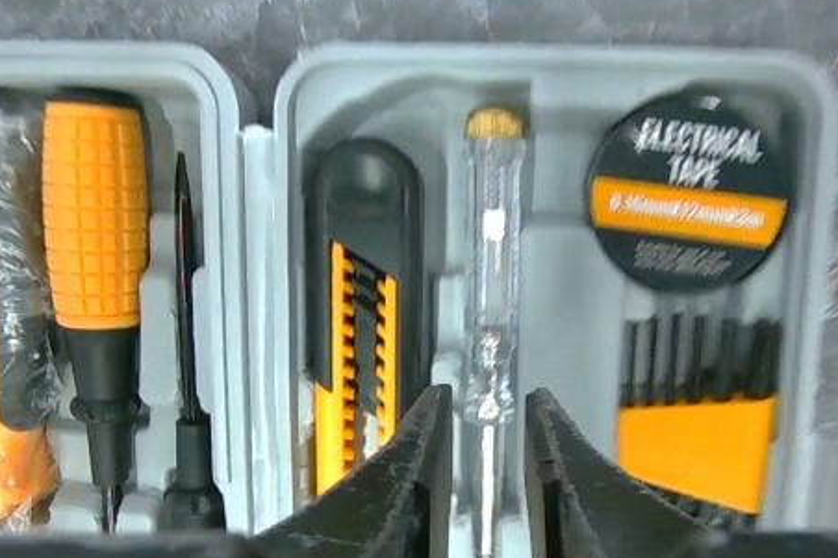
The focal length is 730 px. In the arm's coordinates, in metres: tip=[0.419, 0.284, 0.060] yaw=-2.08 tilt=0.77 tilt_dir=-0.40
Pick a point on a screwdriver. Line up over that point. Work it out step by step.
Screwdriver: pixel (95, 130)
Where the gripper would land: (498, 381)
Gap right in the image ≈ -0.091 m
Gap up in the image ≈ 0.059 m
Image right, in the arm's axes = (cos(yaw), sin(yaw)) = (cos(-2.08), sin(-2.08)) = (-0.487, -0.873)
Image up, in the arm's axes = (-sin(yaw), cos(yaw)) = (0.873, -0.487)
Move = gap right × image right + gap up × image up = -0.091 × (-0.487, -0.873) + 0.059 × (0.873, -0.487) = (0.096, 0.051) m
Goal = tip + move = (0.419, 0.284) + (0.096, 0.051) = (0.515, 0.335) m
Length of the move = √(0.096² + 0.051²) = 0.109 m
Lined up before moving (within 0.02 m)? 0.109 ≥ 0.02, so no
